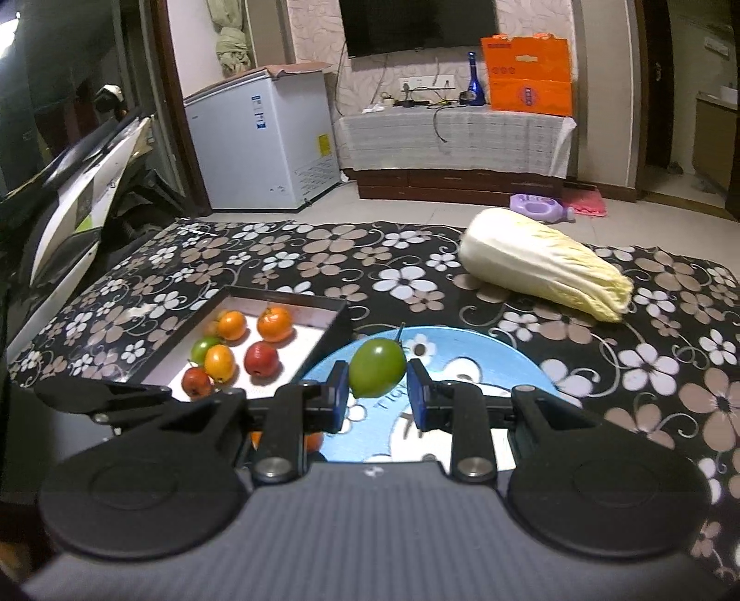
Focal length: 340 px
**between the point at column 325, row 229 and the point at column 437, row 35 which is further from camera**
point at column 437, row 35

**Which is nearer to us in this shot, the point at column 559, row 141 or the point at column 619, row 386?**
point at column 619, row 386

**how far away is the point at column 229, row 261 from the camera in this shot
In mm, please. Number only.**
546

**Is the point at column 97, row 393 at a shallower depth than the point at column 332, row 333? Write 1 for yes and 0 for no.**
1

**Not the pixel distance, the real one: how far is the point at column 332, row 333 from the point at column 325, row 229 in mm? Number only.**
327

